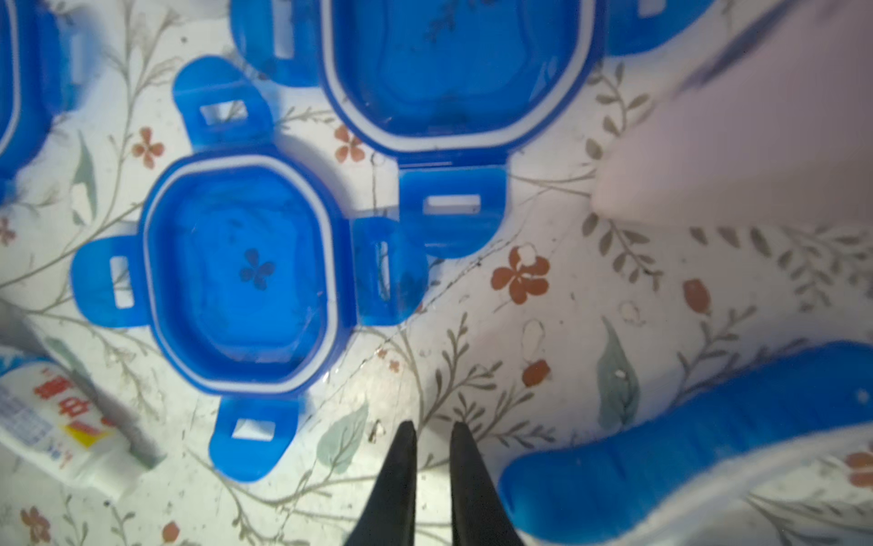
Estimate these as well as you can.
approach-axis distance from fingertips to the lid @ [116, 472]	1 centimetre
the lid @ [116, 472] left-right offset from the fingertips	Left 13 centimetres
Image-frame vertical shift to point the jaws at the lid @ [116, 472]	Down
